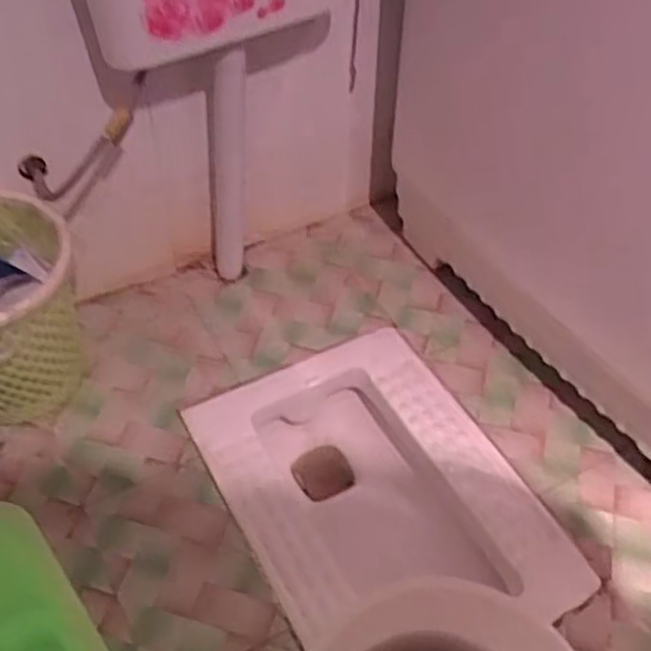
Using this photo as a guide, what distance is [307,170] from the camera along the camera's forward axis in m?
1.388

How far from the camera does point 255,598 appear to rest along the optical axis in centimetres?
98.3

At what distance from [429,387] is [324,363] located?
17.6 cm

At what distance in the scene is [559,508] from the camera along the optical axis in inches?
42.90

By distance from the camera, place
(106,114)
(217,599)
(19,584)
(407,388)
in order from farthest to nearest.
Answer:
(407,388)
(106,114)
(217,599)
(19,584)

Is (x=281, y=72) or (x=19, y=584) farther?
(x=281, y=72)

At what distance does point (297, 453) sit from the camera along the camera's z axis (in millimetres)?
1339

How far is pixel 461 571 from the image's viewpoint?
43.97 inches

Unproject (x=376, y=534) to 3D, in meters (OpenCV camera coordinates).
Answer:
(0.082, 0.336, 1.204)

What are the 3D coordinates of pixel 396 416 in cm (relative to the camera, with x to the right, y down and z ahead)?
(11.5, 14.8, 122.3)

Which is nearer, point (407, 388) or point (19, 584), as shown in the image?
point (19, 584)

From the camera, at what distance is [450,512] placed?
46.25 inches

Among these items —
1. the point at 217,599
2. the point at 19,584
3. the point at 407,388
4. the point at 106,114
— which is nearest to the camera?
the point at 19,584

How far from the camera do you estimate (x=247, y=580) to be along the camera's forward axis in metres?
1.000

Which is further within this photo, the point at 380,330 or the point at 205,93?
the point at 380,330

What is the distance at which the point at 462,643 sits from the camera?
82.9 centimetres

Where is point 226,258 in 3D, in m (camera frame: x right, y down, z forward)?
(-0.192, -0.129, 1.451)

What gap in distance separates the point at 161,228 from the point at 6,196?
0.307 metres

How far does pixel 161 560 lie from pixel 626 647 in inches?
24.03

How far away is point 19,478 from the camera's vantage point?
3.574ft

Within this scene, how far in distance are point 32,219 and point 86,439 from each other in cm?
34.5

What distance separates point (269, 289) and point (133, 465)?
418 millimetres

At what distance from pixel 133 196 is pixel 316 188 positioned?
1.131 feet
